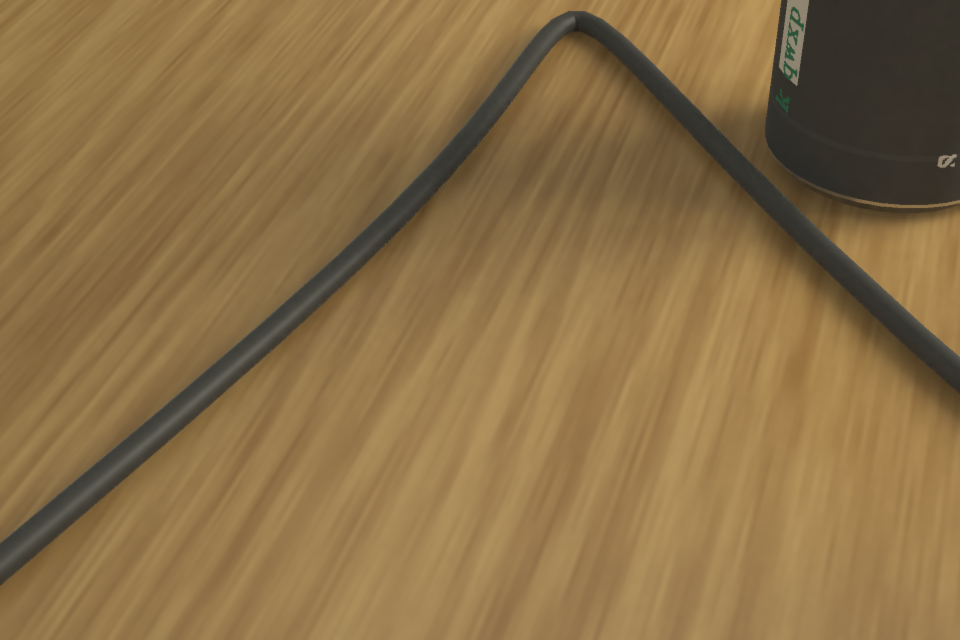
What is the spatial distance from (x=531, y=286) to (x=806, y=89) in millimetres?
90

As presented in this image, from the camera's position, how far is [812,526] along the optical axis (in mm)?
345

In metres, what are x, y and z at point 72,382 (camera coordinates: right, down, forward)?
(-0.092, 0.014, 0.380)

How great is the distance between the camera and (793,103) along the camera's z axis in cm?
44.0

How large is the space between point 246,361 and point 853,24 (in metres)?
0.169

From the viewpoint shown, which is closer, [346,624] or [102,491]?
[346,624]

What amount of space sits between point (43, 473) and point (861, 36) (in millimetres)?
220

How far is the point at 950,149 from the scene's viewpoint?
42.8 centimetres

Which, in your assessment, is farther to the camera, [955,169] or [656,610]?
[955,169]

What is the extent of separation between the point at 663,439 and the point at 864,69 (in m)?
0.116

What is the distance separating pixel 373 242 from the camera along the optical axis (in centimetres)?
41.8

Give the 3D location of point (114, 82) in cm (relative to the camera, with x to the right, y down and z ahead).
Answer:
(-10.7, -7.0, 49.5)

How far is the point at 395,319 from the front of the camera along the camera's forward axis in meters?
0.401

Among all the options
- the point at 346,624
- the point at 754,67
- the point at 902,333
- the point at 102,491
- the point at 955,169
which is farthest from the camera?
the point at 754,67

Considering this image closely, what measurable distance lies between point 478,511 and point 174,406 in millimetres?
70

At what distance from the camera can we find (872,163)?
431 mm

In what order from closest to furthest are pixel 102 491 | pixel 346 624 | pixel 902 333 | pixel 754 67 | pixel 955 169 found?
pixel 346 624 → pixel 102 491 → pixel 902 333 → pixel 955 169 → pixel 754 67

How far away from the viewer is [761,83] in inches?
19.69

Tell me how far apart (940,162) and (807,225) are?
39mm

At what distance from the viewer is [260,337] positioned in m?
0.384

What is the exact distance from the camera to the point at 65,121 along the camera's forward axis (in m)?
0.476

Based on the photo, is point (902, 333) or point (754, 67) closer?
point (902, 333)

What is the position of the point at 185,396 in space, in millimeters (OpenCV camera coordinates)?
(-64, 17, 366)
